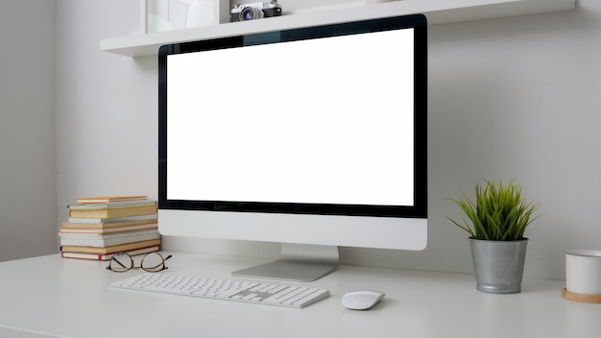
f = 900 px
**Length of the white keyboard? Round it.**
Maybe 0.4 meters.

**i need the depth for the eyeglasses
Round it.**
Around 2.0 meters.

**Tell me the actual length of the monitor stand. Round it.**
Roughly 0.2 meters at its longest.

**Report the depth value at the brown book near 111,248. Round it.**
The depth is 2.1 meters.

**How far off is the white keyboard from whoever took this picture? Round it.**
Approximately 1.7 meters.

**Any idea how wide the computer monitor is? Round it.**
Something like 0.5 meters.

